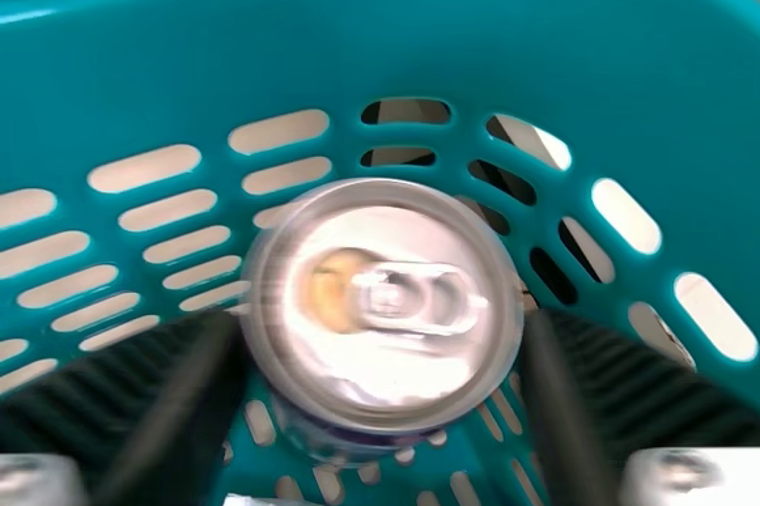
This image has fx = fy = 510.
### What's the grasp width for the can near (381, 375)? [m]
0.057 m

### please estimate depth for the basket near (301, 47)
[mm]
111 mm

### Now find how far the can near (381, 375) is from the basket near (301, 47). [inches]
2.9 in

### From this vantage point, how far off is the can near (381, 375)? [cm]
9.9 cm

